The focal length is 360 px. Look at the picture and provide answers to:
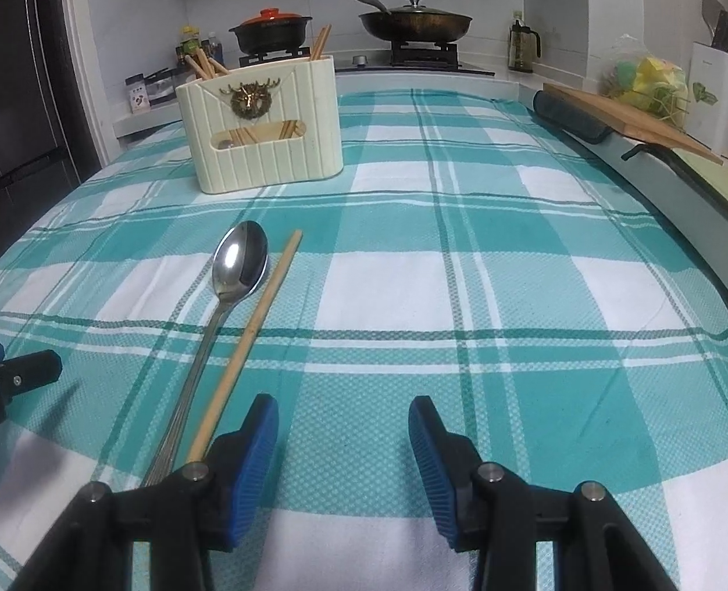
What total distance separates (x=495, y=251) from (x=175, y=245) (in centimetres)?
25.3

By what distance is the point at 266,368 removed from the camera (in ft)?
0.56

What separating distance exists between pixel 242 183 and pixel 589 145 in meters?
0.46

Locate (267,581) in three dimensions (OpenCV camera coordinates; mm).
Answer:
(-33, 102, 94)

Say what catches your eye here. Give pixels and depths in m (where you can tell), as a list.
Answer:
- pot [270, 31]: 0.766 m
- spoon [239, 261]: 0.219 m
- cutting board [627, 121]

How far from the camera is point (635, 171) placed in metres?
0.30

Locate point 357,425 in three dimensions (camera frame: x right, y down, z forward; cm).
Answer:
(-0.2, 5.6, 14.7)

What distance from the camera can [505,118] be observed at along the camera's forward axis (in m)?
0.56

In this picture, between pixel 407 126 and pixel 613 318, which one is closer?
pixel 613 318

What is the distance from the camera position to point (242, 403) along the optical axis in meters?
0.16

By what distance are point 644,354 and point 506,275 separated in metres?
0.11

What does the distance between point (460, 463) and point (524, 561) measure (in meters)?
0.04

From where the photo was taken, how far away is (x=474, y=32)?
3.237 ft

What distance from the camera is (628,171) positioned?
1.046 ft

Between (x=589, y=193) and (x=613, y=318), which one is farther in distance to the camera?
(x=589, y=193)

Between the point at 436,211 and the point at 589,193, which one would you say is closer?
the point at 436,211

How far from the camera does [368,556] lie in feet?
0.34

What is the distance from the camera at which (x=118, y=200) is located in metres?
0.38
